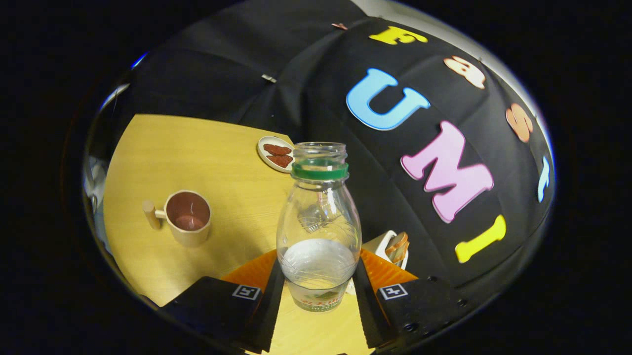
camera-to-bottle located at (318, 227) distance (centimetres):
9
the table located at (207, 147) distance to camera (centimetres):
43
nearer of the surface at (268, 78) and the cup located at (188, 217):
cup located at (188, 217)
the cup located at (188, 217) to the surface at (288, 263) straight line (centimetres):
28
